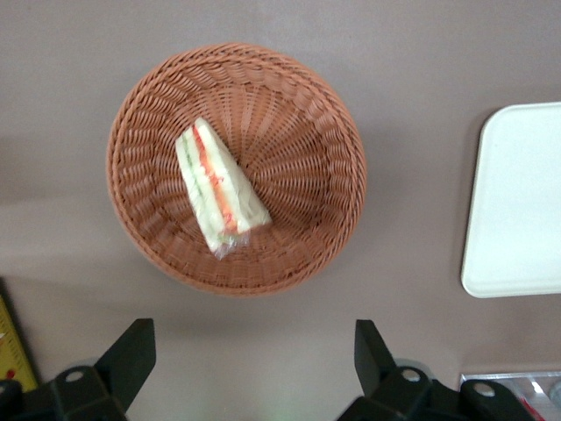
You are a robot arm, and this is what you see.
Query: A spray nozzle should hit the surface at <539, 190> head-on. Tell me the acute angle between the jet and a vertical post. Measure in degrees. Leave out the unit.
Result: 0
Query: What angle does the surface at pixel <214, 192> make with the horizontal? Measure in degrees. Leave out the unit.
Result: 44
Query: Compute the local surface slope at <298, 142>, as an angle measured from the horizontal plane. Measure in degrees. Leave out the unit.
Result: 7
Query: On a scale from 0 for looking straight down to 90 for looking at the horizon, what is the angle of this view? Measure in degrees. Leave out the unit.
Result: 21
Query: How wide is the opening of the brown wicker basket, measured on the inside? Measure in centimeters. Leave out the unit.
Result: 27.3
